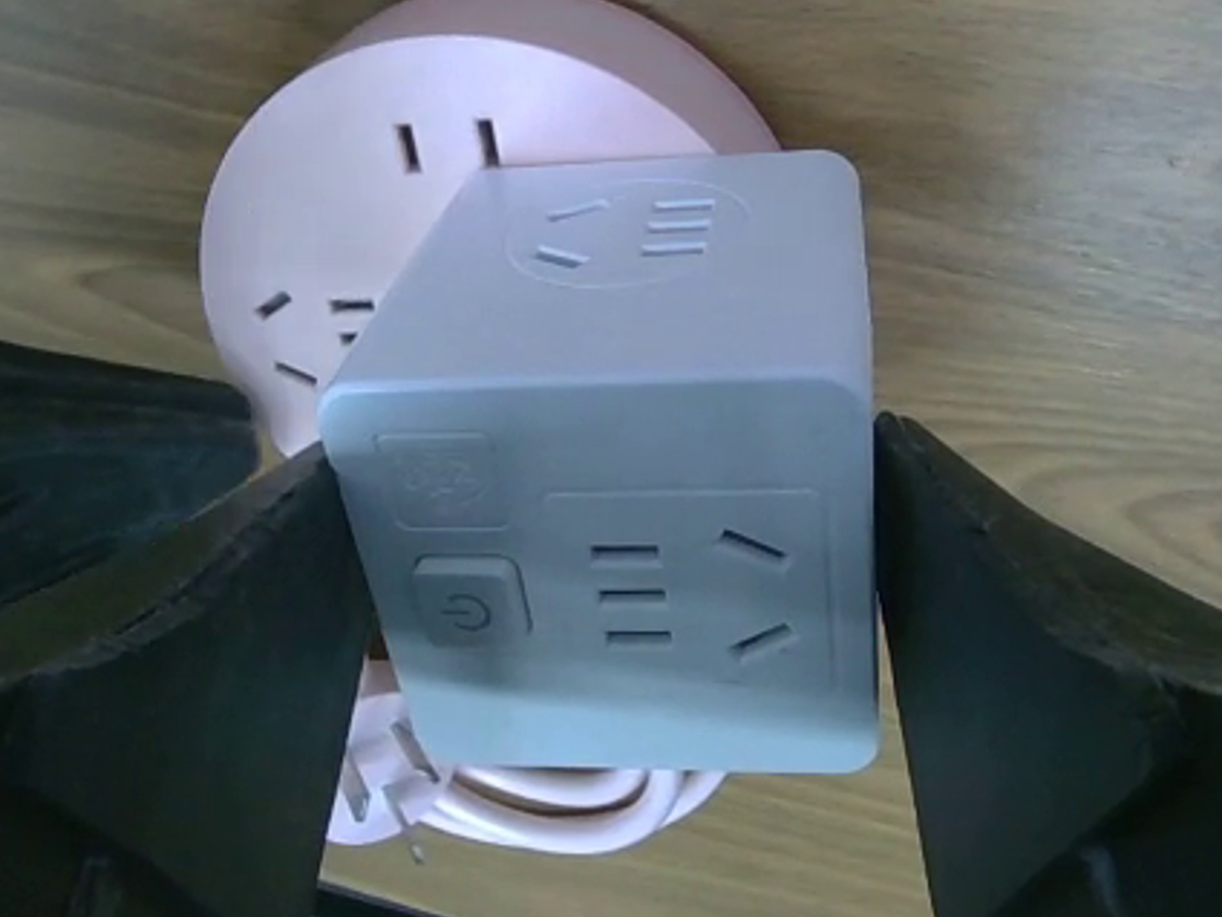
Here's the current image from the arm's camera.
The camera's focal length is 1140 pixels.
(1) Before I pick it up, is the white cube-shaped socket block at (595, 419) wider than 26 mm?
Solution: Yes.
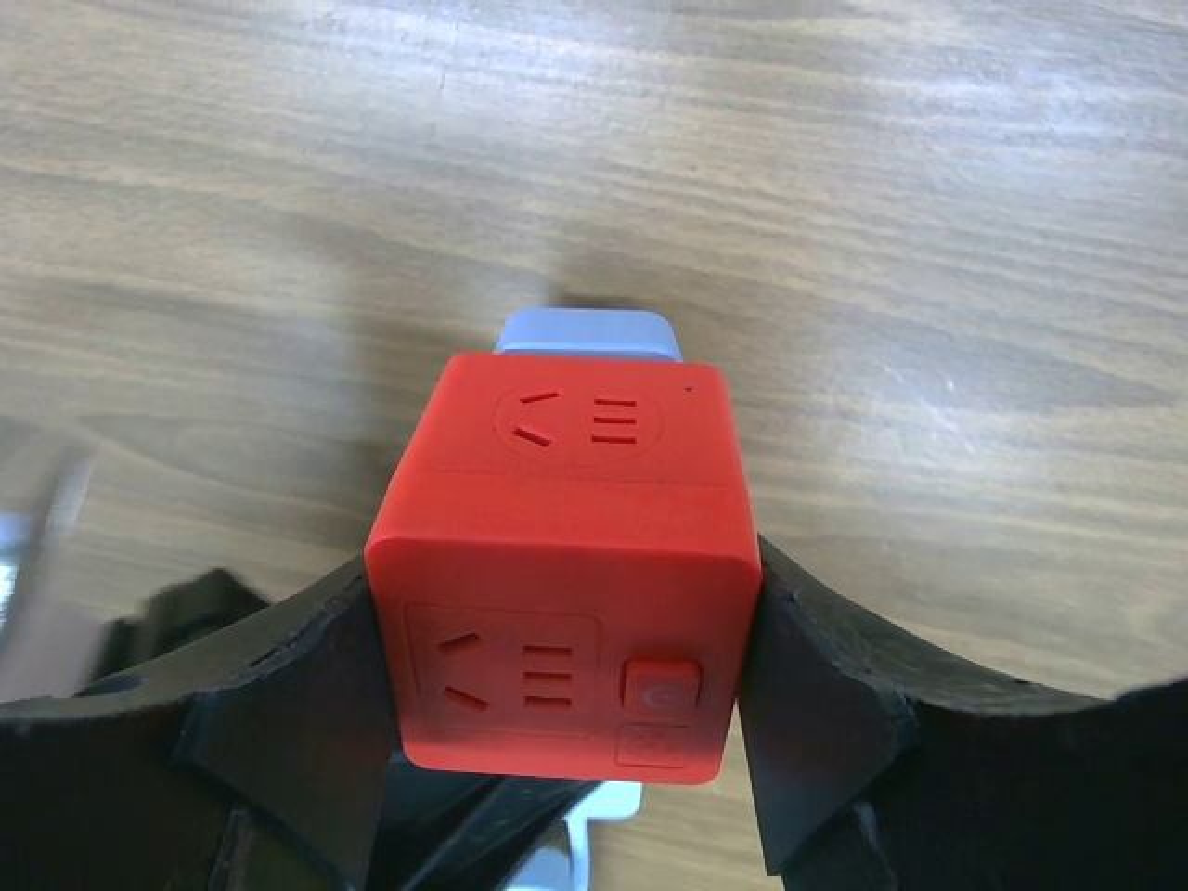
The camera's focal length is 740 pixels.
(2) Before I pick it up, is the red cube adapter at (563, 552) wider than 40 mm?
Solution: Yes.
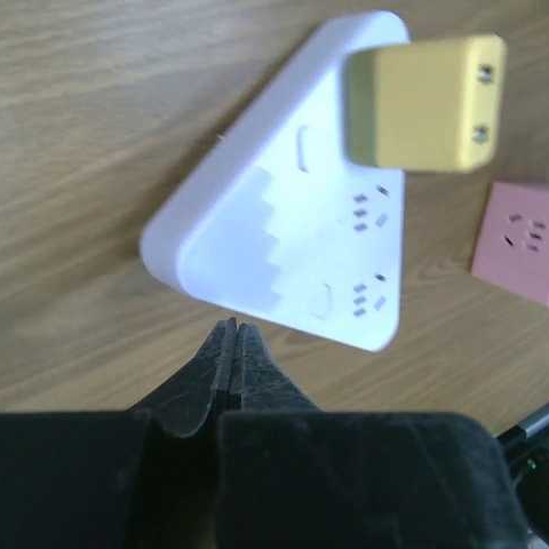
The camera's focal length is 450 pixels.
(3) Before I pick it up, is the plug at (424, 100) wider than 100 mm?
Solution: No.
